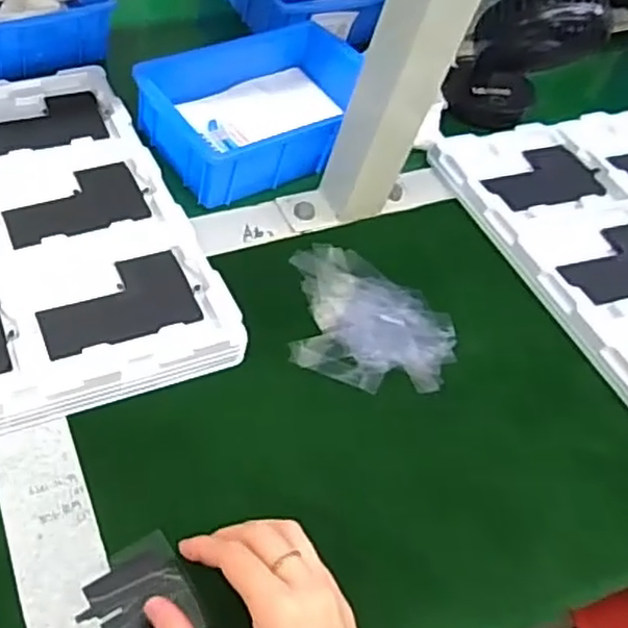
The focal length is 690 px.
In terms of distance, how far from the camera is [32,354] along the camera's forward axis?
0.405 meters

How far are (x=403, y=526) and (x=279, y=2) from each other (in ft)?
1.623

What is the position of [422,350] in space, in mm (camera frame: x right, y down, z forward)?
(68, 24, 527)

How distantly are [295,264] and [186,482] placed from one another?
0.646ft

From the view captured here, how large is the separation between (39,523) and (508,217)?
431mm

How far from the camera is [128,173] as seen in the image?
0.528 metres

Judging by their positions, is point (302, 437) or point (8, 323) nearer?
point (8, 323)

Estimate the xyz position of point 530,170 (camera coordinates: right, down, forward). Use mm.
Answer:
(176, -128, 663)

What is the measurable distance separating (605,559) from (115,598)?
0.280 meters

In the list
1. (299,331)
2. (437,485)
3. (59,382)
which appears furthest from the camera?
(299,331)

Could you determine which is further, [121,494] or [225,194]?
[225,194]

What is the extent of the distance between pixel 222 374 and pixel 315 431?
7.1 cm

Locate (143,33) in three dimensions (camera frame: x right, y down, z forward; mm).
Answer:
(-212, -348, 814)

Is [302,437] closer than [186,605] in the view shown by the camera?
No

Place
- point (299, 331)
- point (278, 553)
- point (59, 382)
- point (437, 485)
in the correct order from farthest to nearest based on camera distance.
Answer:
point (299, 331)
point (437, 485)
point (59, 382)
point (278, 553)

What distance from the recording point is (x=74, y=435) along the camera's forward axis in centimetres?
41.2

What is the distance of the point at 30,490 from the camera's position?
1.265ft

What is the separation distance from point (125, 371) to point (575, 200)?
0.423 m

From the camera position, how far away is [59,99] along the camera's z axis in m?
0.562

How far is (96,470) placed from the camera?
1.327 ft

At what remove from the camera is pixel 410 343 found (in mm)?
528

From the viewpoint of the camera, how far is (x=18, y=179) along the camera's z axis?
0.491 m

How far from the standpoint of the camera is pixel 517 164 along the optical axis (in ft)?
2.182
